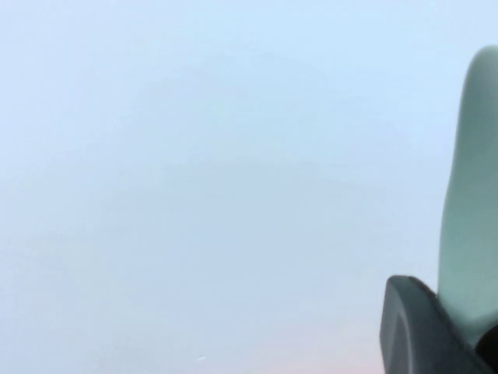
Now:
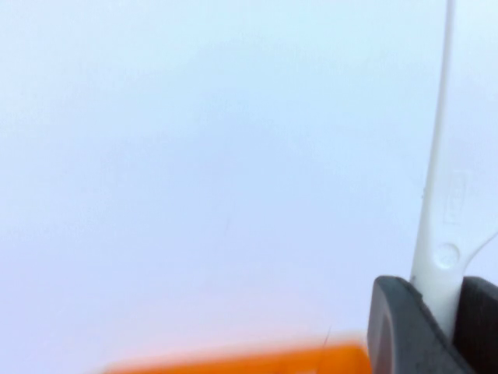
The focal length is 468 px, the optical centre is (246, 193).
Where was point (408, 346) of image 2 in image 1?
on the gripper
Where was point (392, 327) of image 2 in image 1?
on the gripper
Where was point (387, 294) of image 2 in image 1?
on the gripper
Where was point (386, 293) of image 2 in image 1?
on the gripper
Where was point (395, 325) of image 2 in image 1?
on the gripper
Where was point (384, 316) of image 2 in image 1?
on the gripper
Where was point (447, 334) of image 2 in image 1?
on the gripper
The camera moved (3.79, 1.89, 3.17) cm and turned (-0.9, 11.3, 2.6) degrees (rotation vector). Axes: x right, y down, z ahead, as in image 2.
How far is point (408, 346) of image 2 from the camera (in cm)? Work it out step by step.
In image 1: it moves with the camera, so can't triangulate
Estimated depth ~ 8.0 cm
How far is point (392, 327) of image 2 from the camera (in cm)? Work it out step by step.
In image 1: it moves with the camera, so can't triangulate
Estimated depth ~ 8.9 cm
